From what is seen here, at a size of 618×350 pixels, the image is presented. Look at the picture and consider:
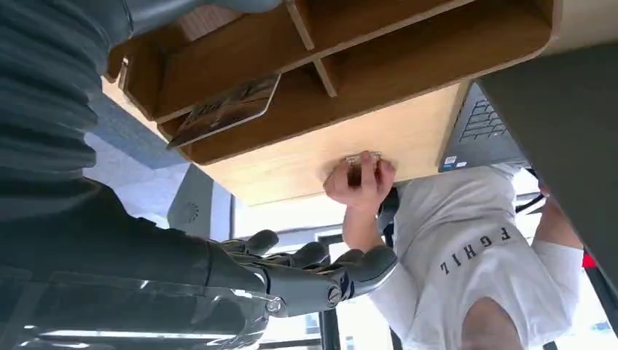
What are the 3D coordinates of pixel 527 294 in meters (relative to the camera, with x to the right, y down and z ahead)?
(0.513, 0.276, 0.735)

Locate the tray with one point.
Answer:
[365,66]

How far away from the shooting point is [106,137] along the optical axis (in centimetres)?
153.8

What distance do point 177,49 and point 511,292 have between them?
0.853 metres

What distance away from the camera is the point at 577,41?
1.019 feet

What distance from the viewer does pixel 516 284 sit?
74.1 centimetres

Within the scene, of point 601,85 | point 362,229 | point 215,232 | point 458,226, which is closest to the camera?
point 601,85

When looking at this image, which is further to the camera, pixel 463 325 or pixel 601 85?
pixel 463 325

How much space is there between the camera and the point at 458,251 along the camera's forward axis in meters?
0.796

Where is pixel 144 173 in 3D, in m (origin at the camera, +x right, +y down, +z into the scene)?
(-0.992, -0.023, 1.889)

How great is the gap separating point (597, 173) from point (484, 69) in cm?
16.4

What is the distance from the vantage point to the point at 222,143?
0.190 meters

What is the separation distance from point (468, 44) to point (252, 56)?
0.107 metres

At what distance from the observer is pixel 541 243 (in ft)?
2.581

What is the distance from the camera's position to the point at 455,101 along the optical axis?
389 mm

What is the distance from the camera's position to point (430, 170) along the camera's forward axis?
0.576 meters

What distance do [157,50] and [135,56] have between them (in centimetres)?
2.2

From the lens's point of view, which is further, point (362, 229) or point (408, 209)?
point (408, 209)

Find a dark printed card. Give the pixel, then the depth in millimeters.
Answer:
(223, 109), 150 millimeters
